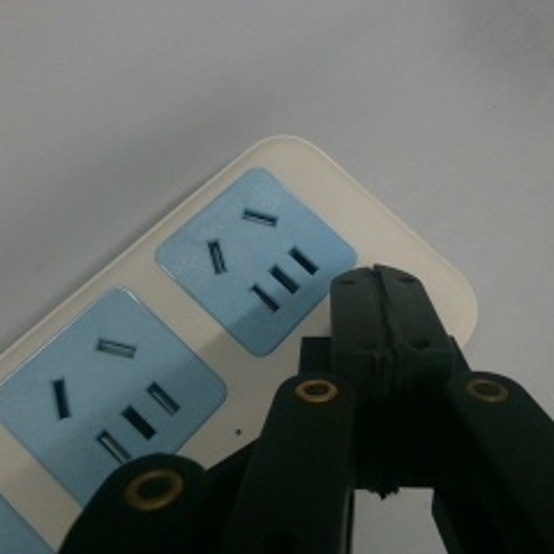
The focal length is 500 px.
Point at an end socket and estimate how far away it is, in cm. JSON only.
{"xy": [255, 257], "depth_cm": 11.3}
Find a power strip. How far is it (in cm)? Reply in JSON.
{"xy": [183, 335], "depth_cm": 10.5}
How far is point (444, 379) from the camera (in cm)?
7.8
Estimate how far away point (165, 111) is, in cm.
15.4
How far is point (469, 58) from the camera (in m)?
0.18
